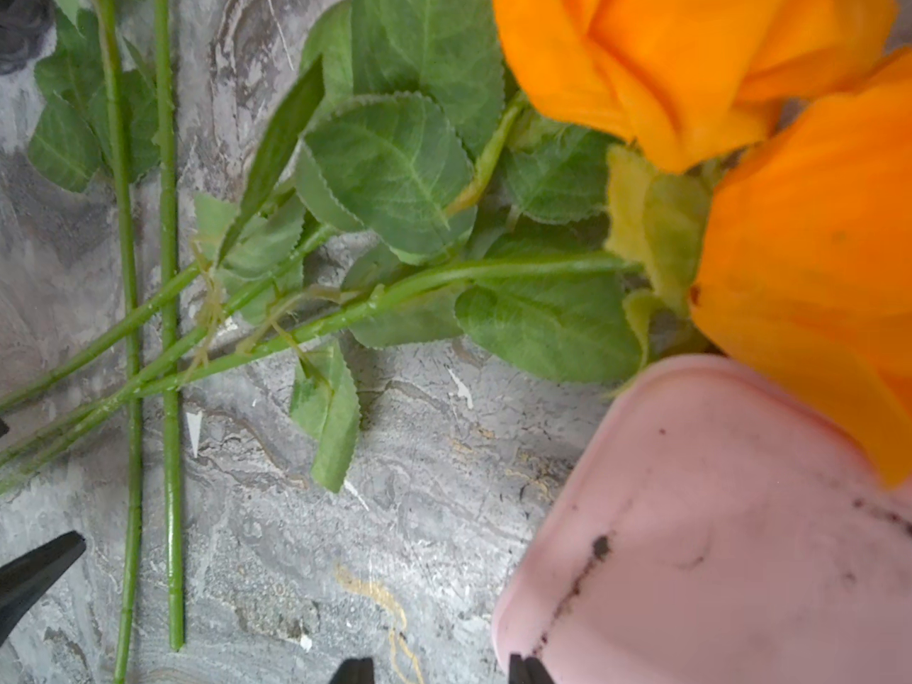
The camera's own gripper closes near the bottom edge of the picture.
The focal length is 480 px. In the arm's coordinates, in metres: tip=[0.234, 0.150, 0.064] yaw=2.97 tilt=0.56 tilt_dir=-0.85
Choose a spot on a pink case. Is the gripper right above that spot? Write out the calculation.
Pink case: at (837, 660)
Spot straight below the gripper: (497, 612)
Error right in the picture: about 0.068 m
Error up in the picture: about 0.009 m, ignoring height (the point only appears below the landing spot because of the viewpoint)
Picture right, in the arm's axes = (cos(yaw), sin(yaw)) = (cos(2.97), sin(2.97)) = (-0.985, 0.171)
Picture up, in the arm's axes = (-sin(yaw), cos(yaw)) = (-0.171, -0.985)
Move = error right * picture right + error up * picture up = 0.068 * (-0.985, 0.171) + 0.009 * (-0.171, -0.985) = (-0.069, 0.003) m
Goal = tip + move = (0.234, 0.150) + (-0.069, 0.003) = (0.165, 0.153) m
Length of the move = sqrt((-0.069)^2 + 0.003^2) = 0.069 m
Lined up (within 0.02 m)? 0.069 >= 0.02, so no
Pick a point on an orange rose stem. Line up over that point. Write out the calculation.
Orange rose stem: at (483, 170)
Spot straight below the gripper: (497, 612)
Error right in the picture: about -0.005 m
Error up in the picture: about 0.101 m
Picture right, in the arm's axes = (cos(yaw), sin(yaw)) = (cos(2.97), sin(2.97)) = (-0.985, 0.171)
Picture up, in the arm's axes = (-sin(yaw), cos(yaw)) = (-0.171, -0.985)
Move = error right * picture right + error up * picture up = -0.005 * (-0.985, 0.171) + 0.101 * (-0.171, -0.985) = (-0.012, -0.100) m
Goal = tip + move = (0.234, 0.150) + (-0.012, -0.100) = (0.222, 0.050) m
Length of the move = sqrt((-0.012)^2 + (-0.100)^2) = 0.101 m
Lined up before the move (within 0.02 m)? 0.101 >= 0.02, so no
